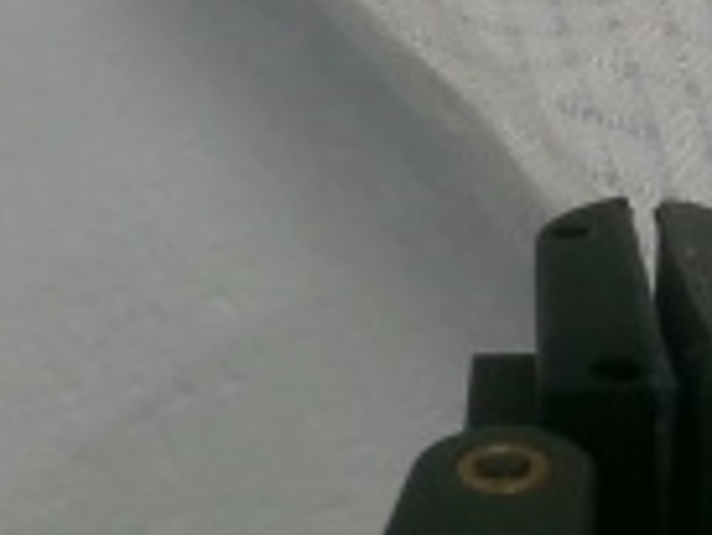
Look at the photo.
**Give the 3D distance separating pixel <210, 75> and pixel <553, 210>.
A) 2 inches B) 4 inches**
A

**What distance separates pixel <511, 12> from the camera?
A) 3 inches B) 6 inches C) 2 inches**
B

**What distance is pixel <49, 158> from the camera at?
A) 10 inches B) 6 inches**
B

**what is distance of pixel <569, 225> to the camera
A) 4 inches B) 2 inches**
A

